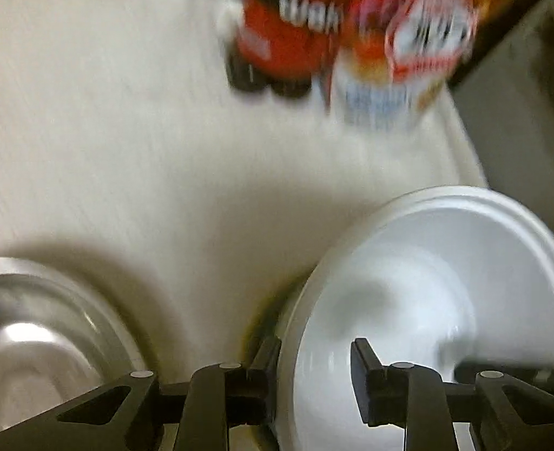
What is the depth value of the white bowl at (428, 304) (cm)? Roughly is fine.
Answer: 18 centimeters.
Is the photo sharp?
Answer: No, it looks soft and blurry, especially toward the top.
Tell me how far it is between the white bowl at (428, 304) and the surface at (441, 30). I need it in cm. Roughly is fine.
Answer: 30 centimeters.
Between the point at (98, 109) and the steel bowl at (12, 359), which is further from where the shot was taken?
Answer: The point at (98, 109).
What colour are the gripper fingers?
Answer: Black
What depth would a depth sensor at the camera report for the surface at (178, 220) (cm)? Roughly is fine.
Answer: 32 centimeters.
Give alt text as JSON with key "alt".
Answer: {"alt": "A gripper at a white bowl, with a shiny metal bowl to the left and colourful items at the top"}
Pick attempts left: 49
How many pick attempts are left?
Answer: There are 49 pick attempts left.
